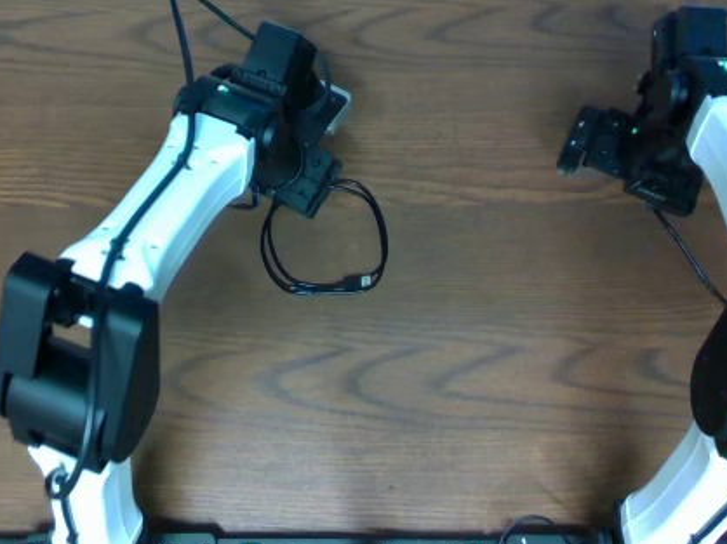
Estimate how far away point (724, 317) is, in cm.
50.4
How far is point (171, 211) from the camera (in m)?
0.53
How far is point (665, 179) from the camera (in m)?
0.78
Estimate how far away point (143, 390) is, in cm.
50.3
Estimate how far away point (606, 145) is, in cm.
78.8
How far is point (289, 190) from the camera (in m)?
0.78
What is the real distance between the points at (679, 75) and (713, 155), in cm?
7.9
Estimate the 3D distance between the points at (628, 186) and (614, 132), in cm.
5.6
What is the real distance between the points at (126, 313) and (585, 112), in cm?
56.1
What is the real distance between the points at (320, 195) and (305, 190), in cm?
2.3
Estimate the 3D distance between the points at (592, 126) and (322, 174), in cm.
28.6
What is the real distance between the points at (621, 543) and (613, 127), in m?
0.39
